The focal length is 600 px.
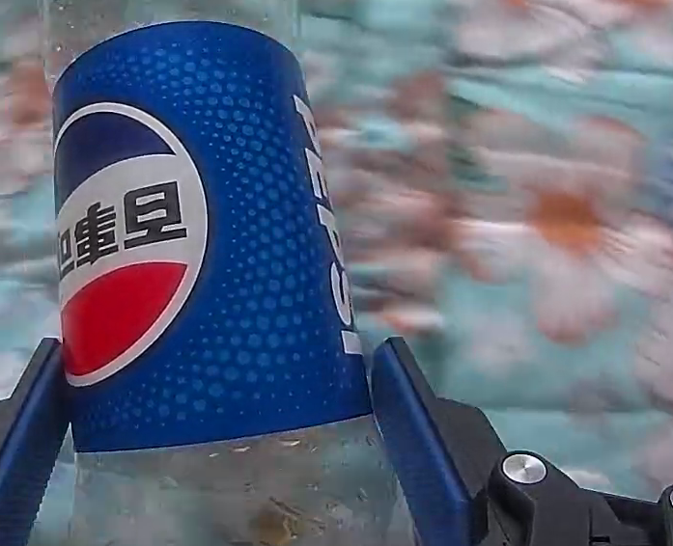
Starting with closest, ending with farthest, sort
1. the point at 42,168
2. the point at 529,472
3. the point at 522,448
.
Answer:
the point at 529,472
the point at 522,448
the point at 42,168

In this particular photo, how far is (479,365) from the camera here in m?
0.136

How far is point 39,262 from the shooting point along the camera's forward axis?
14.7 cm

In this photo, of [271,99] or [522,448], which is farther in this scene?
[522,448]

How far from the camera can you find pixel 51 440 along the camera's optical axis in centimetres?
9.4

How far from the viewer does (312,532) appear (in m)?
0.087

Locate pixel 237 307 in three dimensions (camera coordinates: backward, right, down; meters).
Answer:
(-0.093, -0.016, 0.005)

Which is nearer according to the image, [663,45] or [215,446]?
[215,446]

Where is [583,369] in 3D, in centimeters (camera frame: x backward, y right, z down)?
(-13.6, 6.1, 2.4)

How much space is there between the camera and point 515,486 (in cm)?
8.0

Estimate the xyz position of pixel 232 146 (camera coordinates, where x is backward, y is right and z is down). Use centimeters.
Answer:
(-10.0, -1.8, -2.2)

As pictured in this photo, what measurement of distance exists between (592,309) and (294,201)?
0.273 ft

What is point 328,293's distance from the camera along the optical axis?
105mm

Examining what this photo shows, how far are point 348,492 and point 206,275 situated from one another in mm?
42

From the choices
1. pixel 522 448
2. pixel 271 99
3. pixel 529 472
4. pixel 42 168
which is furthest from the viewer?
pixel 42 168

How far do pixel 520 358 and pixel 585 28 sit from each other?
10.1cm

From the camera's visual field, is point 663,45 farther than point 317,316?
Yes

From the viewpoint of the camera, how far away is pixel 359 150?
14.9 cm

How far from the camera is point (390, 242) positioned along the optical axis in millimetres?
143

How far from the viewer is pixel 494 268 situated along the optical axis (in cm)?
14.2

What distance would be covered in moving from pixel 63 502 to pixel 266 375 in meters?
0.075

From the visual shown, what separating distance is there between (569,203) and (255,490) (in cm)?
10.7
